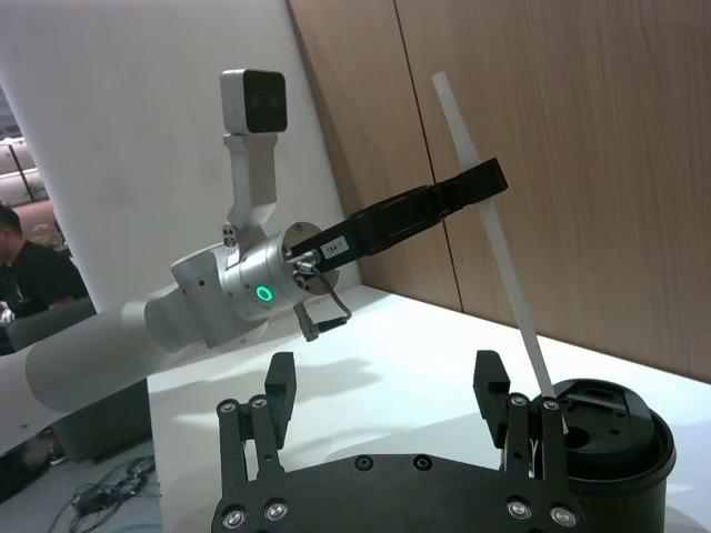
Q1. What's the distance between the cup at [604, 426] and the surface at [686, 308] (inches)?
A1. 9.5 inches or so.

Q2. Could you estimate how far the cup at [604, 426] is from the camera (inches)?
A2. I'd say 10.2 inches.

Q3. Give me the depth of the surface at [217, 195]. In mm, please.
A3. The surface at [217, 195] sits about 855 millimetres away.

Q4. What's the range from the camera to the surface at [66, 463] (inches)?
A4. Close to 74.4 inches.

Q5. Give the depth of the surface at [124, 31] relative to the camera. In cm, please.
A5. Depth: 74.5 centimetres.

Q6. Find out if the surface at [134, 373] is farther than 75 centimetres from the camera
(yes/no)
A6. No.

